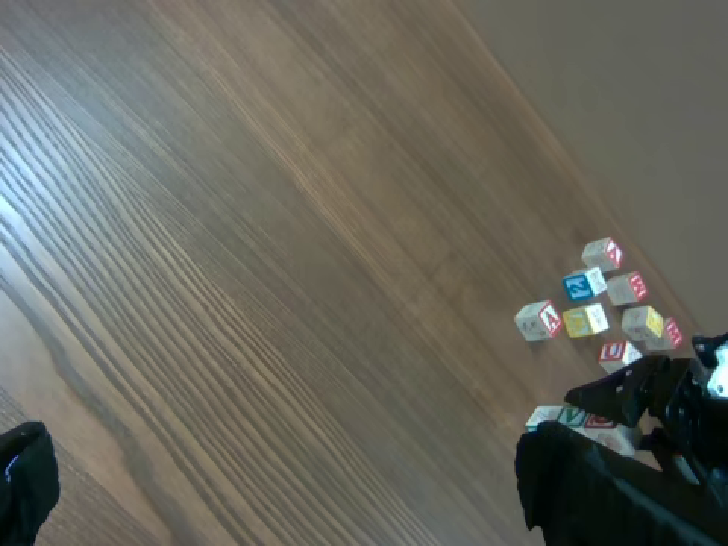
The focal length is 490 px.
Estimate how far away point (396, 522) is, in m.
0.40
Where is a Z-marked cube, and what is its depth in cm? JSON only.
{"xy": [539, 319], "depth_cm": 50.2}
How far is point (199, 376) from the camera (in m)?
0.35
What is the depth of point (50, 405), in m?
0.31
